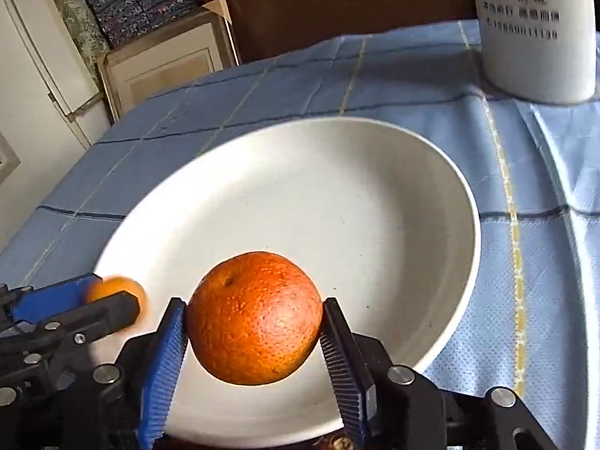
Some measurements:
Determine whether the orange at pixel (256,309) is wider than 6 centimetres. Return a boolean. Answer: false
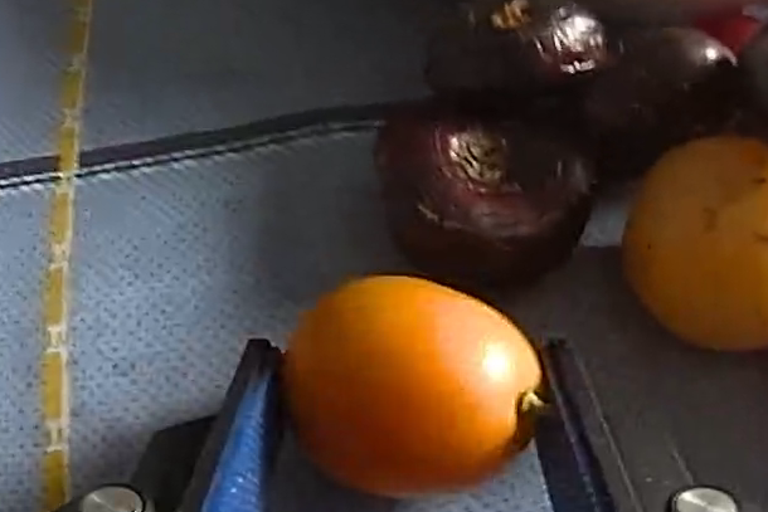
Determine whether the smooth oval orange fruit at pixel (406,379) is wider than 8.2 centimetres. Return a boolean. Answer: false
